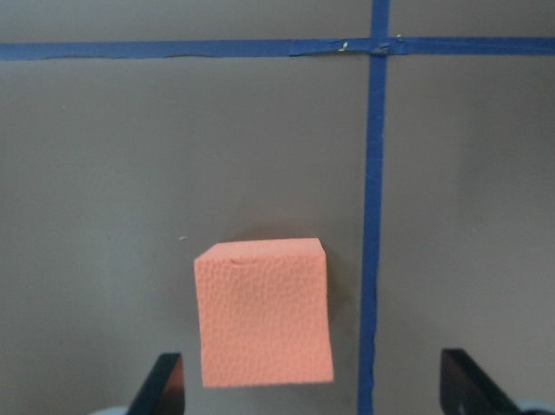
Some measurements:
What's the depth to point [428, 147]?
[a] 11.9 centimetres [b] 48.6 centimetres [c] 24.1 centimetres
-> c
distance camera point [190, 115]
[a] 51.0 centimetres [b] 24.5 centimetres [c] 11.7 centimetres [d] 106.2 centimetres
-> b
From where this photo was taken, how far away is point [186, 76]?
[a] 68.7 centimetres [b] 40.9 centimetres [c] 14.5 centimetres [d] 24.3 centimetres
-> d
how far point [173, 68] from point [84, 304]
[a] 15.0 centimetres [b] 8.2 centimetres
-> a
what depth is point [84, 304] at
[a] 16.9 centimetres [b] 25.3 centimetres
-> b
